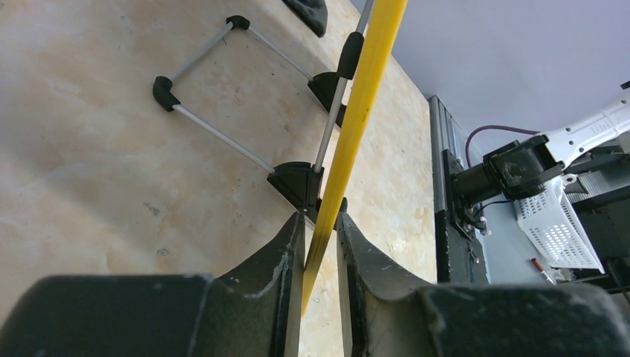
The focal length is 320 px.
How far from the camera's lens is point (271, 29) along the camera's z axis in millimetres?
362

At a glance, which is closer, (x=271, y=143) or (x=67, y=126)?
(x=67, y=126)

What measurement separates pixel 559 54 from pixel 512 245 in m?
0.42

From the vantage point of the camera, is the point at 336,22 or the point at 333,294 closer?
the point at 333,294

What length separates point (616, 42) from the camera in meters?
0.64

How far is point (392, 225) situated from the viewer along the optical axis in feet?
1.23

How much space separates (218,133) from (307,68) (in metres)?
0.19

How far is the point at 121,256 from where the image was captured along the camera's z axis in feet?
0.53

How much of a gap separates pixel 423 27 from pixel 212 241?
0.68m

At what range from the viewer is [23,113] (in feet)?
0.51

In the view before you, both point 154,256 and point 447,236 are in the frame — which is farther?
point 447,236

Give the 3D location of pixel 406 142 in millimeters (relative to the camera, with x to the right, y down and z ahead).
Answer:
(139, -59, 521)

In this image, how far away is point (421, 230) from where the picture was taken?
1.385ft

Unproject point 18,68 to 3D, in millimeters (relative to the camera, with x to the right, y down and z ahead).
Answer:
(-155, -57, 163)

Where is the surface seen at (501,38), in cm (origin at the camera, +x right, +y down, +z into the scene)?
(38.2, -29.6, 67.2)

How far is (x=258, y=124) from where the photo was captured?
0.28m

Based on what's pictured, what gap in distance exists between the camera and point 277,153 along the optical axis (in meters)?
0.28

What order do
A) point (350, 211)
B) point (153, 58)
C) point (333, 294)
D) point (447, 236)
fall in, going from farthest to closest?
1. point (447, 236)
2. point (350, 211)
3. point (333, 294)
4. point (153, 58)

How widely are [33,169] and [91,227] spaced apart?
0.122ft

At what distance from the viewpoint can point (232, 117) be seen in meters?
0.26

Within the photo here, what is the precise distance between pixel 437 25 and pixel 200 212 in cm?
67.3

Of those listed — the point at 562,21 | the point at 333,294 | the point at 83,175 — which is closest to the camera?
the point at 83,175

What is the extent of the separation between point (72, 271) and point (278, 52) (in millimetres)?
280
